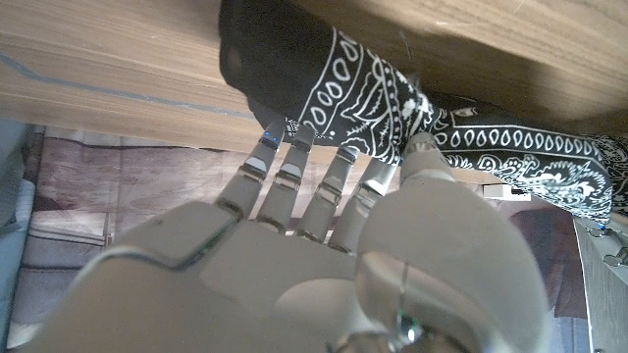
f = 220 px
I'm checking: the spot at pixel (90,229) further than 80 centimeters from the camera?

no

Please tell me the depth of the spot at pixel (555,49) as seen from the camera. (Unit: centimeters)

about 16.7 centimeters

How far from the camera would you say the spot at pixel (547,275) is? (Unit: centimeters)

about 84.6 centimeters

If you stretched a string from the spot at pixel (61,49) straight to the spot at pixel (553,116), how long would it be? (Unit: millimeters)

about 540 millimeters

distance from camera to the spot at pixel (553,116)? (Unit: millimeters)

about 270 millimeters

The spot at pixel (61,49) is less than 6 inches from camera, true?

no

